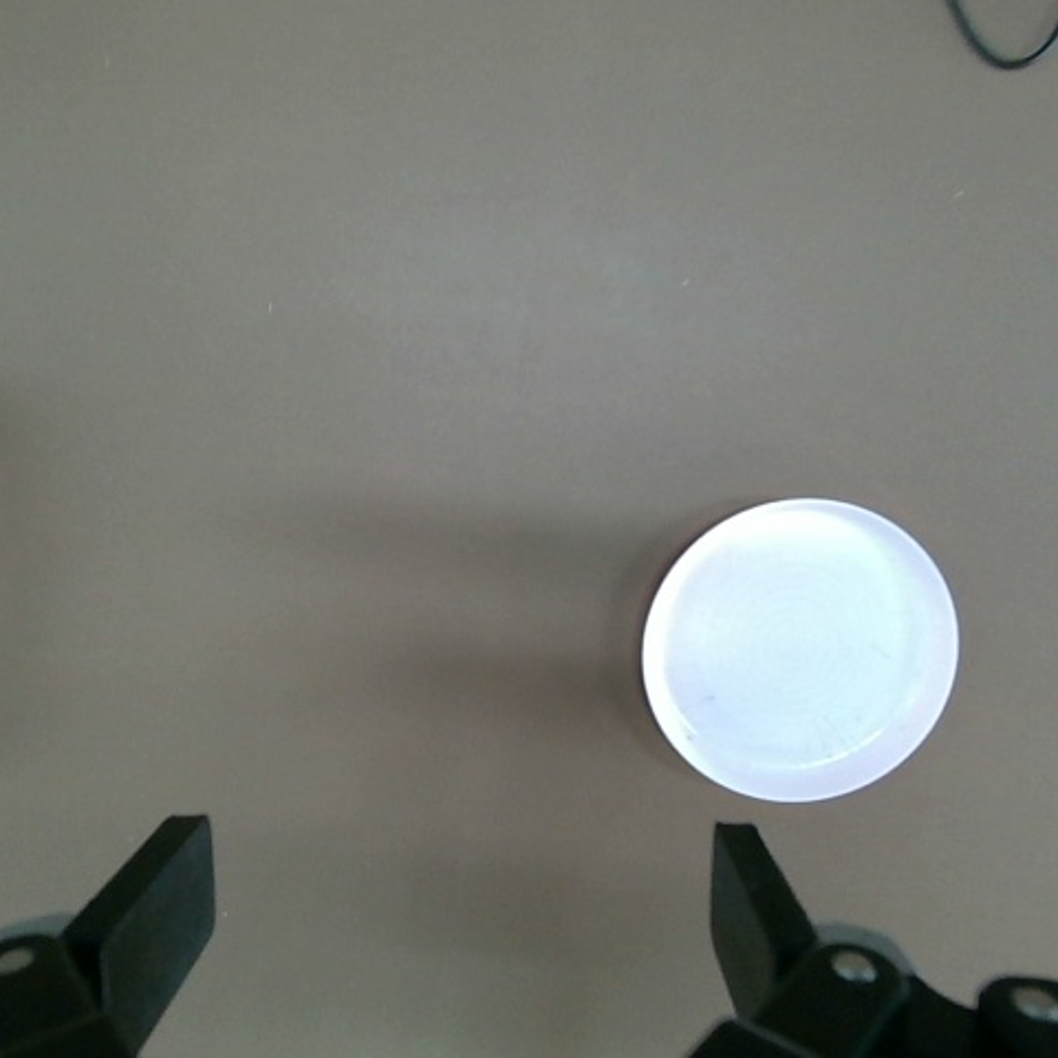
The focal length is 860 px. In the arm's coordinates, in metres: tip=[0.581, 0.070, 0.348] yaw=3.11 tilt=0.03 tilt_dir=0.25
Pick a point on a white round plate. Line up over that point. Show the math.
White round plate: pixel (801, 627)
Where the gripper would land: (521, 559)
Error right in the picture ~ 0.166 m
Error up in the picture ~ -0.041 m
Picture right, in the arm's axes = (cos(yaw), sin(yaw)) = (cos(3.11), sin(3.11)) = (-1.000, 0.032)
Picture up, in the arm's axes = (-sin(yaw), cos(yaw)) = (-0.032, -1.000)
Move = error right * picture right + error up * picture up = 0.166 * (-1.000, 0.032) + (-0.041) * (-0.032, -1.000) = (-0.165, 0.046) m
Goal = tip + move = (0.581, 0.070) + (-0.165, 0.046) = (0.416, 0.116) m
Distance to move = sqrt((-0.165)**2 + 0.046**2) = 0.171 m
Already lined up (within 0.02 m)? 0.171 >= 0.02, so no
